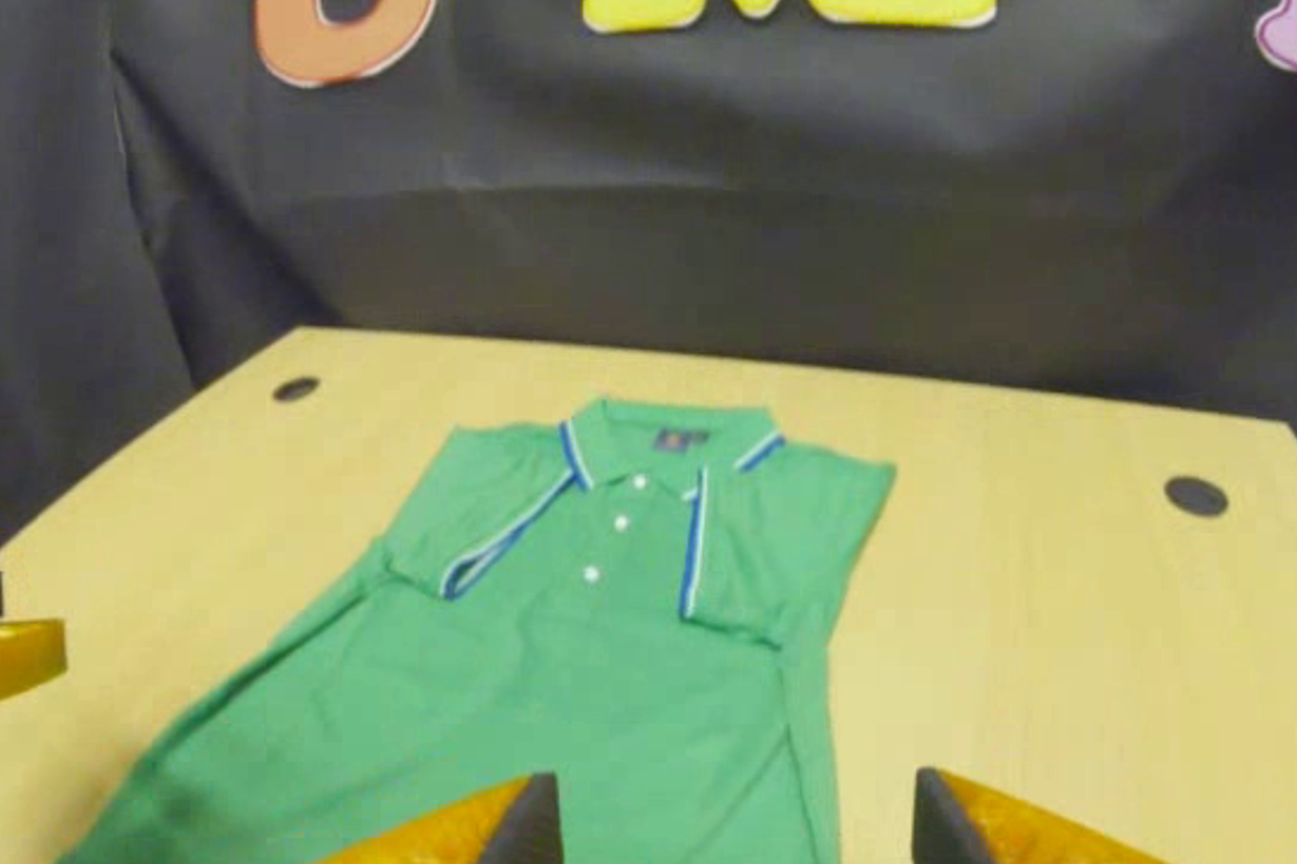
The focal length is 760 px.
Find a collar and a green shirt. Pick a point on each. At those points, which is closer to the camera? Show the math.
Collar: pixel (622, 434), depth ~ 61.5 cm
Green shirt: pixel (569, 631), depth ~ 41.8 cm
Compare the depths: 41.8 < 61.5
Answer: green shirt
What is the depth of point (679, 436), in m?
0.610
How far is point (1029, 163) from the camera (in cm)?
54.3
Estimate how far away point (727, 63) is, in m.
0.566
